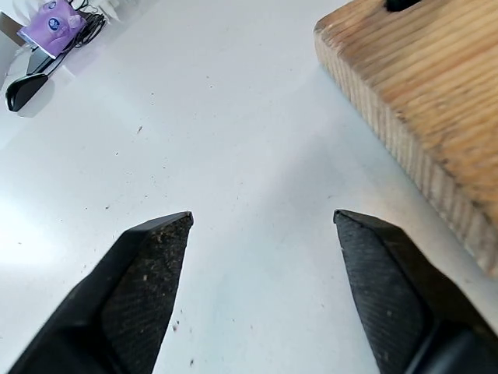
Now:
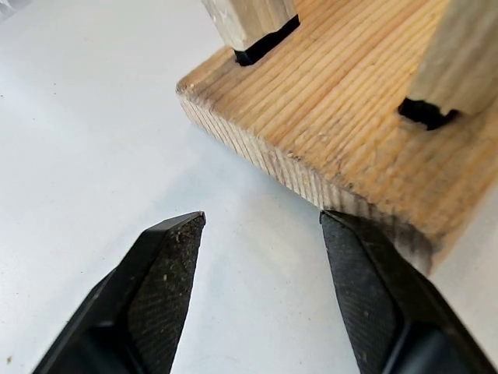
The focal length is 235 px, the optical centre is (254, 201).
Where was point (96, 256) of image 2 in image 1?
[322, 269]
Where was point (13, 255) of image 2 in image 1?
[212, 256]
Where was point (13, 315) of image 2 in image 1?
[231, 329]
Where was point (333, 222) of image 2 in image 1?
on the gripper
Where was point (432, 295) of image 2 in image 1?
on the gripper
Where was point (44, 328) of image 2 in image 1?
[278, 354]
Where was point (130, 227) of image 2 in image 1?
hidden
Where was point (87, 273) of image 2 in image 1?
[316, 289]
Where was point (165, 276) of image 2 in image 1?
on the gripper
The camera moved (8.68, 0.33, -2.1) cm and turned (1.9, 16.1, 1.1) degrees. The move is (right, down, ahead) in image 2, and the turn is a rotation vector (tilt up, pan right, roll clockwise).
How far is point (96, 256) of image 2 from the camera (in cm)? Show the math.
In image 1: (322, 269)
Lens distortion: small
Without the rotation = (322, 269) rotated by (-1.9, -16.1, -1.1) degrees = (256, 274)
Shift in x = 256 - 96 = 160 px
Pixels from centre = 256 - 254 = 2 px
Depth = (focal length · move right - pixels from centre · move ahead) / shift = (235 · 8.68 - 2 · (-2.1)) / 160 = (2039.8 - (-4.2)) / 160 = 2044 / 160 = 12.8 cm
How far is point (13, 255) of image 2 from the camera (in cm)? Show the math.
In image 1: (212, 256)
Lens distortion: small
Without the rotation = (212, 256) rotated by (-1.9, -16.1, -1.1) degrees = (139, 272)
Shift in x = 139 - 13 = 126 px
Pixels from centre = 139 - 254 = -115 px
Depth = (focal length · move right - pixels from centre · move ahead) / shift = (235 · 8.68 - (-115) · (-2.1)) / 126 = (2039.8 - 241.5) / 126 = 1798.3 / 126 = 14.3 cm
